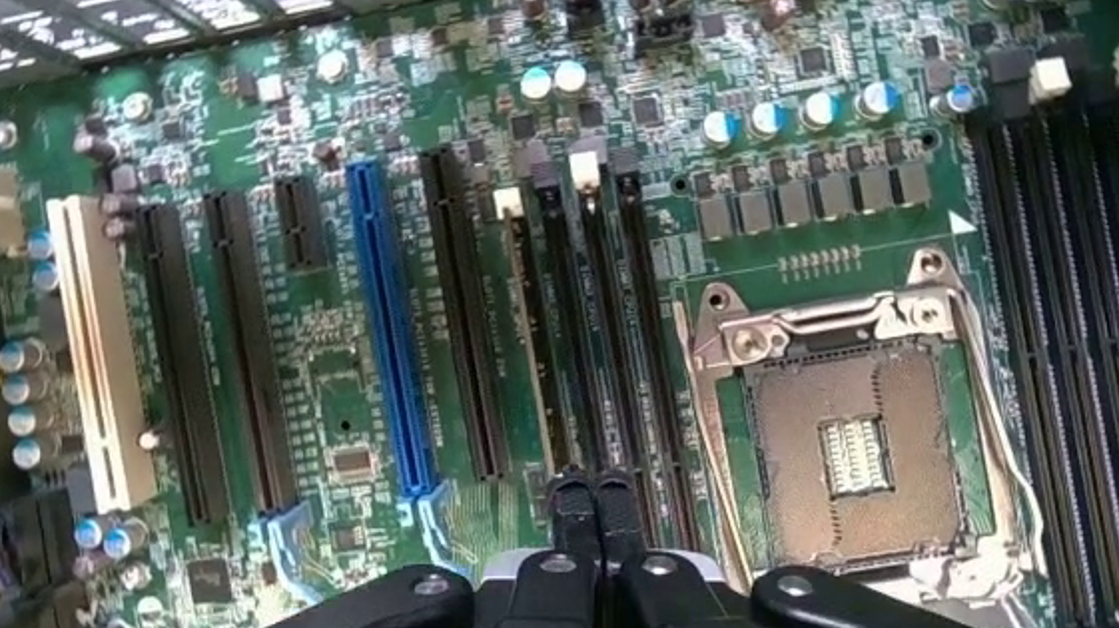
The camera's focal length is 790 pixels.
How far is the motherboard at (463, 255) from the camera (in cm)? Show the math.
Actual size: about 28.5 cm
Edge pixels: (0, 275), (1028, 232)
Size in the image = sqrt((1028 - 0)^2 + (275 - 232)^2) = 1029 px
Distance = focal length * actual size / size in the image = 790 * 28.5 / 1029 = 21.9 cm
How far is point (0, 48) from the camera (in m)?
0.199
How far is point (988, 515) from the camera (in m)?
0.205
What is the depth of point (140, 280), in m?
0.223
